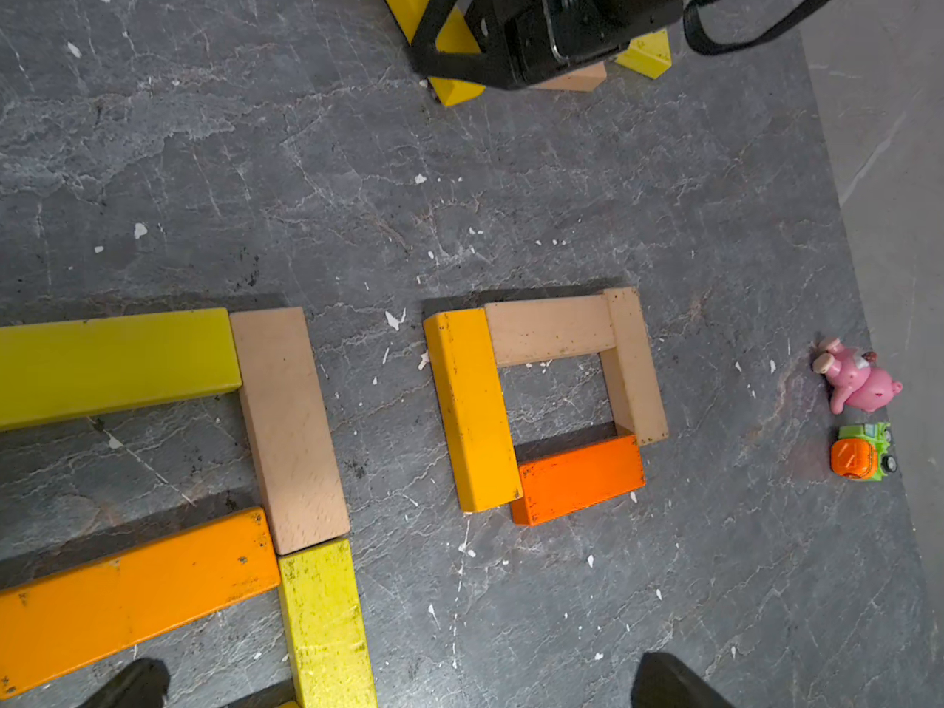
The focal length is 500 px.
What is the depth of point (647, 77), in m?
0.363
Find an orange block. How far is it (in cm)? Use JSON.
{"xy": [77, 615], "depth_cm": 15.7}
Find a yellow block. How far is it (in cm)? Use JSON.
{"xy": [23, 375], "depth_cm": 15.8}
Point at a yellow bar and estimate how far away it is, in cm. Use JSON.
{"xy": [333, 678], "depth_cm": 19.0}
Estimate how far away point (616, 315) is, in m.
0.292
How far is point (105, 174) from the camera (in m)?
0.190
